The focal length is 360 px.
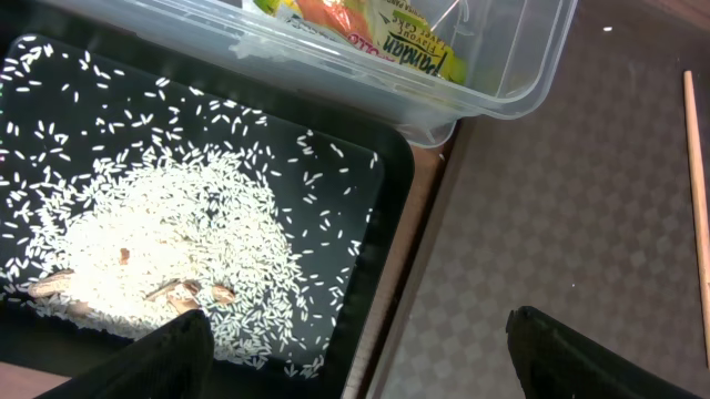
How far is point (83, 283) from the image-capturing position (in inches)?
8.89

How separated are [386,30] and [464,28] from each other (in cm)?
6.5

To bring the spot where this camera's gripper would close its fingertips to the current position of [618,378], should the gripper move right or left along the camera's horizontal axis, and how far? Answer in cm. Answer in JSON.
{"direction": "right", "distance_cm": 4.3}

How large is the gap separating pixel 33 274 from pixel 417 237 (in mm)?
248

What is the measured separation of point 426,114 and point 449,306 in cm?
13.7

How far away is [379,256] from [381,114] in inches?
3.72

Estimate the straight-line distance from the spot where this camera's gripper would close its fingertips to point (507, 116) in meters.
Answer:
0.116

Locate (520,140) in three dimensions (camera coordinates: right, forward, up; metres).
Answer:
(0.120, 0.266, 0.044)

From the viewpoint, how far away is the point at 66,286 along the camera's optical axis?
0.225 meters

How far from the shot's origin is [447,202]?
258 mm

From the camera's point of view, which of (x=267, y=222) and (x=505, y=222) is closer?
(x=267, y=222)

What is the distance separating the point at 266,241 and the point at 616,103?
0.282 metres

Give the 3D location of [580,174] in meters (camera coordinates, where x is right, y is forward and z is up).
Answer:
(0.169, 0.272, 0.019)

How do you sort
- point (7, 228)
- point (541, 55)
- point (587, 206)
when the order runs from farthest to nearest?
point (587, 206) > point (7, 228) > point (541, 55)

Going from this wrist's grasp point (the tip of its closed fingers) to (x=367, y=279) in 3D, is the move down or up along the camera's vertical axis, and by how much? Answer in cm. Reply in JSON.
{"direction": "down", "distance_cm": 2.0}

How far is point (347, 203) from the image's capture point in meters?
0.249

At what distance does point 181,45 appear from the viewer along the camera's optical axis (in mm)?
210

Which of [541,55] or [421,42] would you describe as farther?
[421,42]

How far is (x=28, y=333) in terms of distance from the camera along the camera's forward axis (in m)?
0.218

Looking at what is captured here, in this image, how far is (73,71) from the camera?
22.5 centimetres

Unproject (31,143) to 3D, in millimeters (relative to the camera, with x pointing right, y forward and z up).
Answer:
(-204, 222, 35)

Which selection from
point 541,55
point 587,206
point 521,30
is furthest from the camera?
point 587,206

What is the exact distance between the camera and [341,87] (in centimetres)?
20.6

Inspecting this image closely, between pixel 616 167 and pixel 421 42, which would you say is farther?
pixel 616 167

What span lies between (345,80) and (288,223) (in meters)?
0.103

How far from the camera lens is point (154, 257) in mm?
231

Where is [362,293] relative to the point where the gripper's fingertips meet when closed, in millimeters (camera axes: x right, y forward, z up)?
(4, 148, -29)
